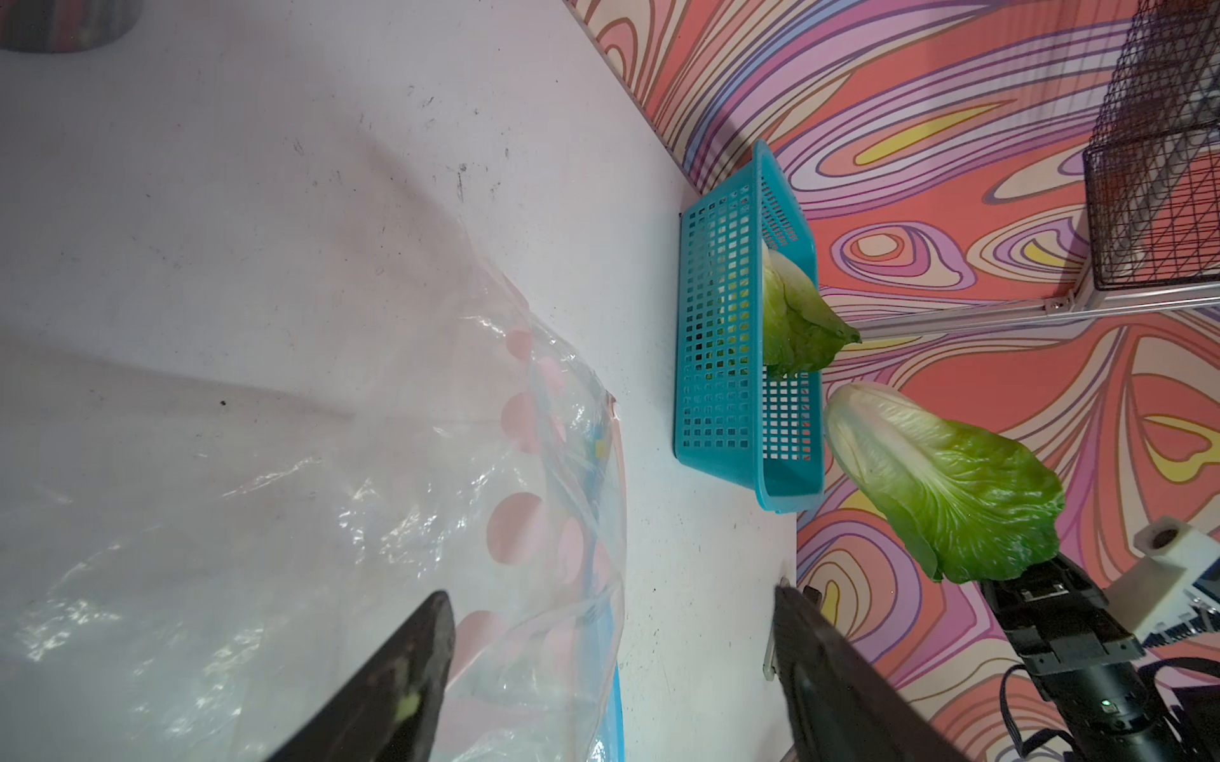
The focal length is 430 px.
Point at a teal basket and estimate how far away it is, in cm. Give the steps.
Pixel: (747, 419)
Edges: (739, 170), (750, 487)
Size in the image = sqrt((750 - 739)^2 + (487 - 170)^2) = 317 px
True size ≈ 30.2 cm
Distance = focal length * true size / size in the image = 430 * 30.2 / 317 = 41.0 cm
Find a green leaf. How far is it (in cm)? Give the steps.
Pixel: (959, 485)
Edges: (910, 553), (965, 424)
Size in the image = sqrt((965 - 910)^2 + (553 - 424)^2) = 140 px
True size ≈ 11.5 cm
Distance = focal length * true size / size in the image = 430 * 11.5 / 140 = 35.3 cm
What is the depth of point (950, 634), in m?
0.693
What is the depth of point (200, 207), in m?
0.169
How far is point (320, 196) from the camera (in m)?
0.203
